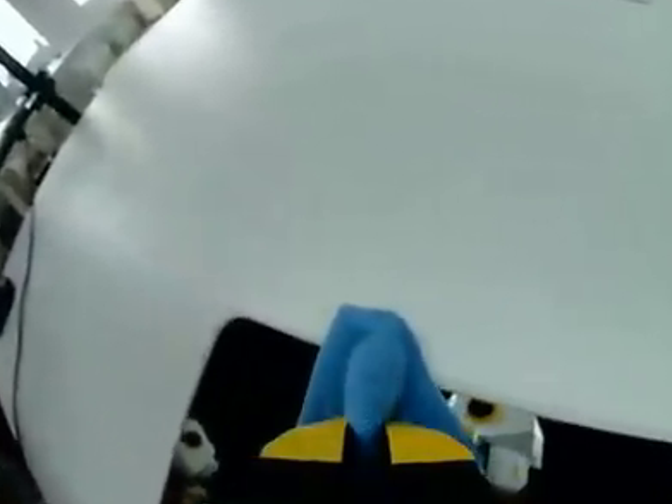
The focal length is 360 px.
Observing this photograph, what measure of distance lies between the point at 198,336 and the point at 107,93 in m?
0.504

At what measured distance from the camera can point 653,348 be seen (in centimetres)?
10.0

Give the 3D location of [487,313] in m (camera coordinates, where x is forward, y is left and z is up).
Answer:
(0.136, -0.061, -0.025)

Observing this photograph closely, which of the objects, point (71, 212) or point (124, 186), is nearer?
point (124, 186)

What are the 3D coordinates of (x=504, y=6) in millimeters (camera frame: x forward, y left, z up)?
(209, -127, 190)

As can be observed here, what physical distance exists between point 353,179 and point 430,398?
0.389 feet

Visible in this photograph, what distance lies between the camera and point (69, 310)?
257 millimetres

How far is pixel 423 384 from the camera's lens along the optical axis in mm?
114

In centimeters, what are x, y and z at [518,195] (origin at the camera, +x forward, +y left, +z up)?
(15.0, -8.3, 2.6)

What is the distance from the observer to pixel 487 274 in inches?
5.59

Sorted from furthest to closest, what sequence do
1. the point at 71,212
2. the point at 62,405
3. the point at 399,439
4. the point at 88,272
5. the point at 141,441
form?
the point at 71,212 > the point at 88,272 > the point at 62,405 > the point at 141,441 > the point at 399,439

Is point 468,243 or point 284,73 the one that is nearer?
point 468,243

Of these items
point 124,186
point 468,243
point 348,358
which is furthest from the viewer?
point 124,186

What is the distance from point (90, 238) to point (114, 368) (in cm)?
14.5

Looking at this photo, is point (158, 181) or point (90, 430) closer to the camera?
point (90, 430)

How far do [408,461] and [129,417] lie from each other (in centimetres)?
18.8

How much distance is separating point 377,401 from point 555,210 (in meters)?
0.113

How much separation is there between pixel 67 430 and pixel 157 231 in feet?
0.597

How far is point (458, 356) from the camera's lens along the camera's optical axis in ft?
0.438

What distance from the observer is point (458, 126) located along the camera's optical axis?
0.178 metres

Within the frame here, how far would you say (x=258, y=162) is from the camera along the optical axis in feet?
0.736

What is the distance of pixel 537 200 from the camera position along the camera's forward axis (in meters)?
0.146

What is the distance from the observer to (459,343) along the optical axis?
0.444 feet
